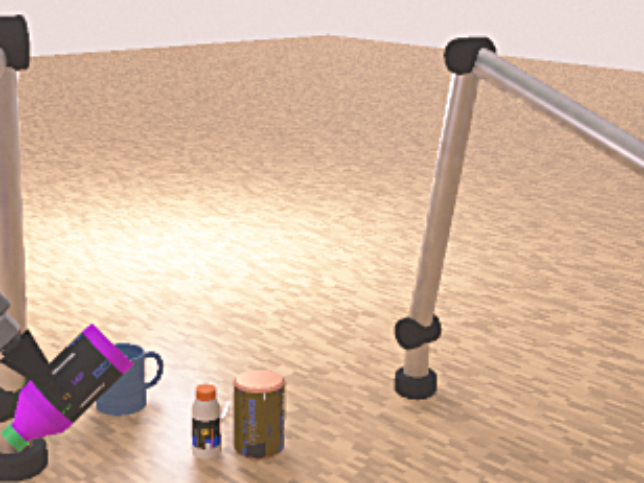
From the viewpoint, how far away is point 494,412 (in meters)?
1.686

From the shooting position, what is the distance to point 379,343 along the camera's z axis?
1957 millimetres

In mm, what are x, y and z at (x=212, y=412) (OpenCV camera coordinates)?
(-155, 242, 1508)

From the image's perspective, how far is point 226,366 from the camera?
184.3 cm

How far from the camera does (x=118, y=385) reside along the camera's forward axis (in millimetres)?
1639

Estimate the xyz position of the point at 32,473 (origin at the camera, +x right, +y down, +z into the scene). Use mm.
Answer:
(-395, 317, 1458)

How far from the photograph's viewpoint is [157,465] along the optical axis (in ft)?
4.936

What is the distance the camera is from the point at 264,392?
149.3 cm

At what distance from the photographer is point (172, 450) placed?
1.547 metres

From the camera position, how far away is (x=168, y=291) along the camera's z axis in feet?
7.268

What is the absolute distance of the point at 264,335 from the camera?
78.22 inches

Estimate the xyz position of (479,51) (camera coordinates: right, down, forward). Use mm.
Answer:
(225, -272, 1519)
